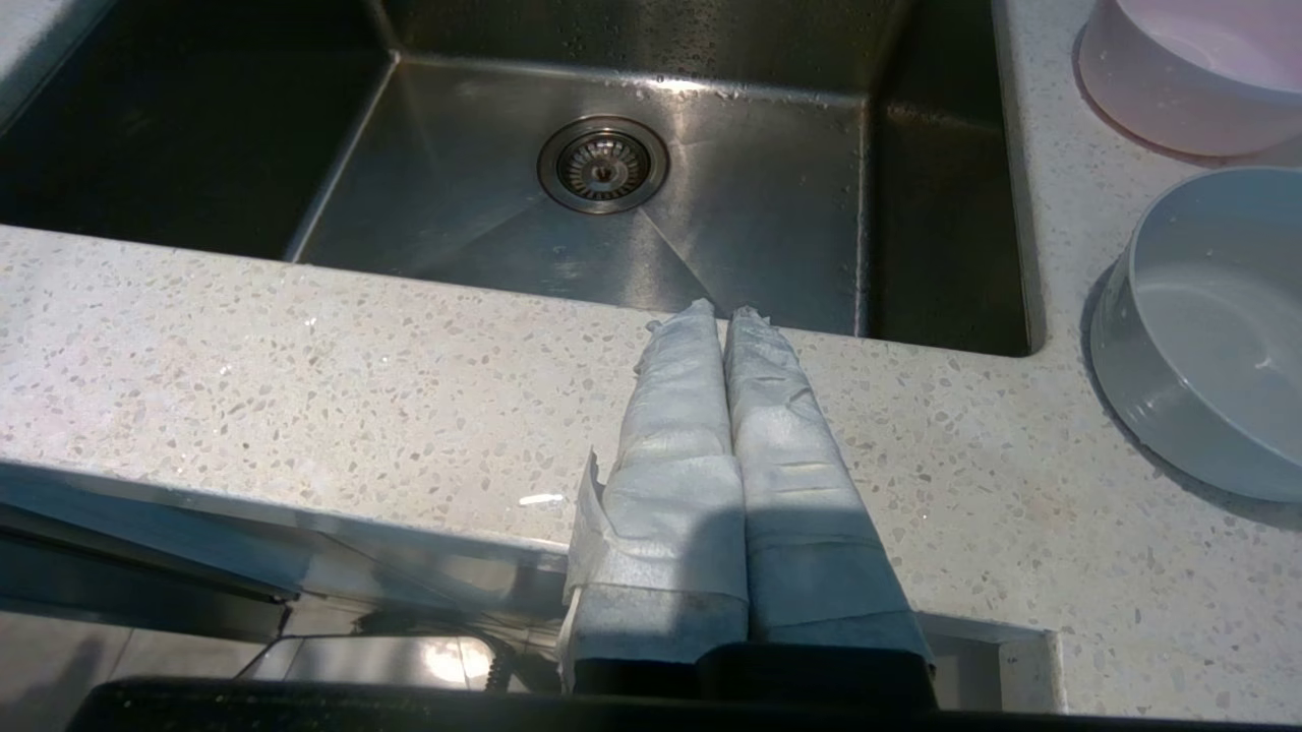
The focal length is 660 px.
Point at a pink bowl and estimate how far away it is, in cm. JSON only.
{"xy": [1195, 71], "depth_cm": 26.7}
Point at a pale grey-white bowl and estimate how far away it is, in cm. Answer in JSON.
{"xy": [1210, 325], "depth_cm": 25.7}
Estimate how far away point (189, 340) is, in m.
0.253
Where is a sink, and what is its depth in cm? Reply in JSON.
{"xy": [610, 234], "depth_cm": 57.0}
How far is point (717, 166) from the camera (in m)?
0.600
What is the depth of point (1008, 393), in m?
0.245
